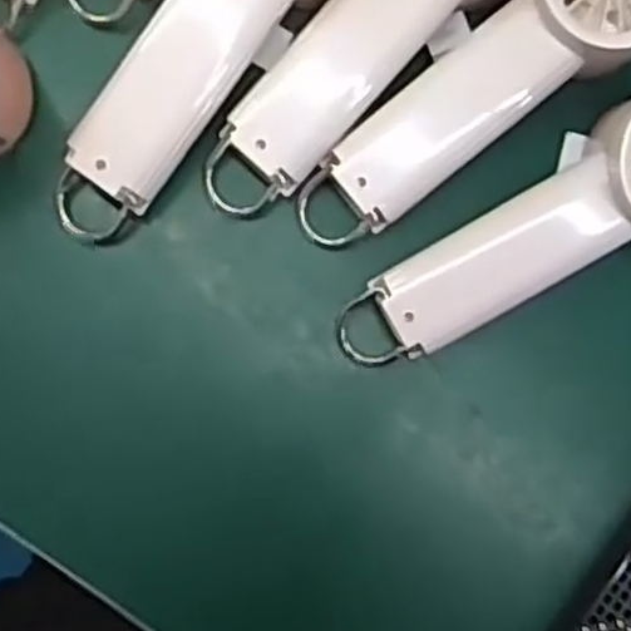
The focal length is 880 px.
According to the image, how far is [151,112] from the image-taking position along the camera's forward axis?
38.3 cm

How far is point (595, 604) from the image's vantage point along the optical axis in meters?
0.384

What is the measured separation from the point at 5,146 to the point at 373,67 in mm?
160

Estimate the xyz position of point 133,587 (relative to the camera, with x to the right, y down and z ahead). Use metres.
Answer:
(-0.094, 0.142, 0.462)

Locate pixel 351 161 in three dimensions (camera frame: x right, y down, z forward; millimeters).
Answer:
(16, -65, 383)

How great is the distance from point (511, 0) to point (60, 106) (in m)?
0.207

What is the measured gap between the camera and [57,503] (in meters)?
0.458

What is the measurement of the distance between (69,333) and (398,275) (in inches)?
6.71

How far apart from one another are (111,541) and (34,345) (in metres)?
0.107

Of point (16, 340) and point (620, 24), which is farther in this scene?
point (16, 340)

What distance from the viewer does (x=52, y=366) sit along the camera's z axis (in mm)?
450

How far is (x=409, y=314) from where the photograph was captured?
37.8cm

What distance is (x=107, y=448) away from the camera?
46.0cm

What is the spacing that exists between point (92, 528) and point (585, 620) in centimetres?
25.1

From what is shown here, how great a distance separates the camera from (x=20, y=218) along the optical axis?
16.82 inches

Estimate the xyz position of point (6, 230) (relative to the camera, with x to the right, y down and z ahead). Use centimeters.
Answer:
(-14.0, -3.8, 42.7)

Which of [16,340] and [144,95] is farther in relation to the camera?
[16,340]

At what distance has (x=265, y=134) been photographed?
385 millimetres

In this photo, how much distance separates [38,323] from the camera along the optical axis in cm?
44.4

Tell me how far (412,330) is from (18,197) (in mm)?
190
